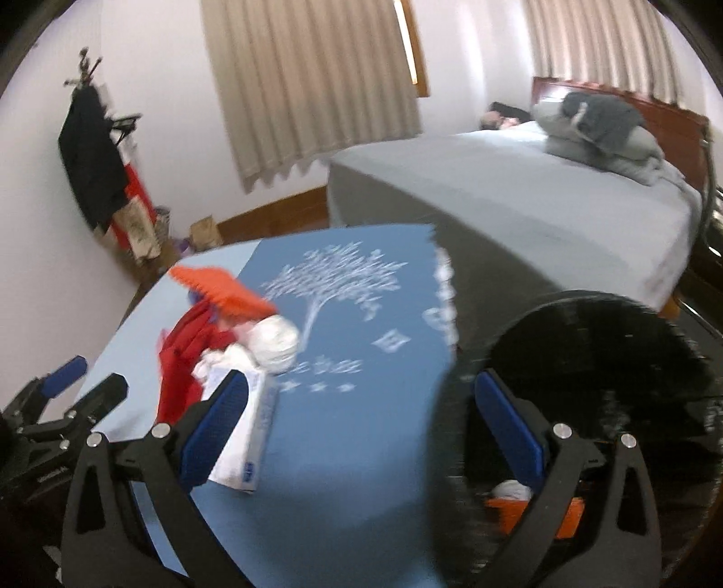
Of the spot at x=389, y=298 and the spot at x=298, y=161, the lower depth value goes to the spot at x=389, y=298.
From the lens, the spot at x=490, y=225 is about 56 cm away.
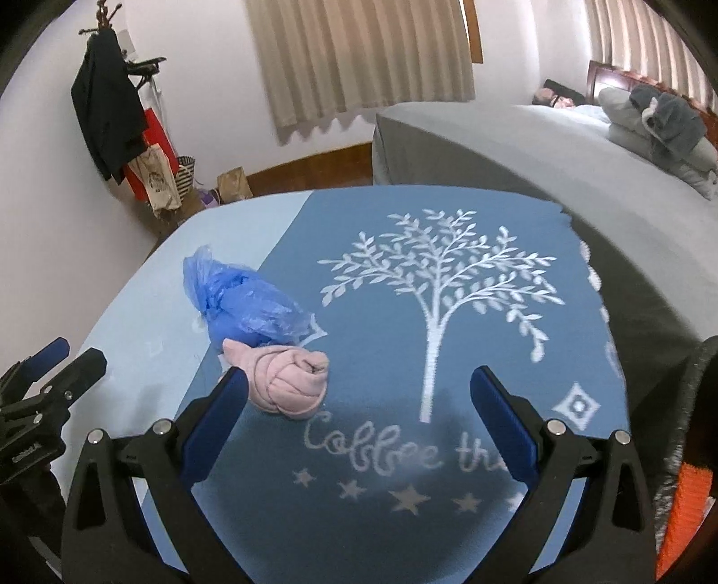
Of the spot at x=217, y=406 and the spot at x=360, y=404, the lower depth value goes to the spot at x=217, y=406.
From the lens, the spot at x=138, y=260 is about 117 cm away.
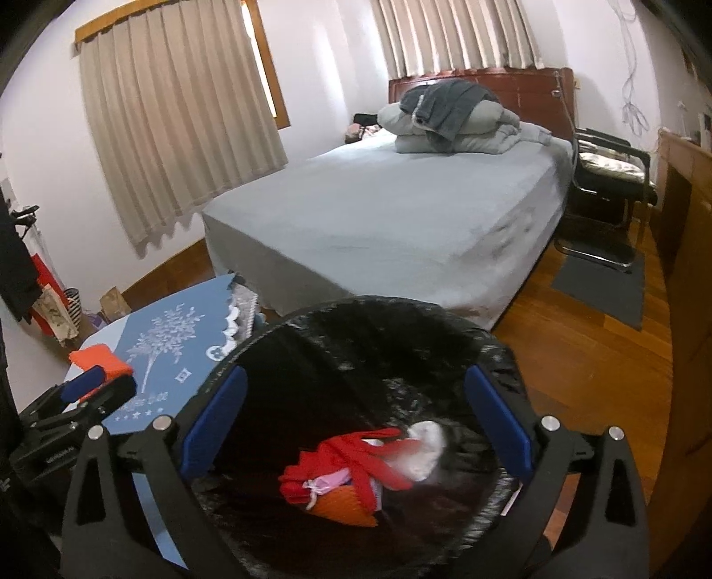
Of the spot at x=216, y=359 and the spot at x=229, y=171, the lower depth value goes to the spot at x=216, y=359.
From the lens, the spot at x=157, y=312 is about 48 cm away.
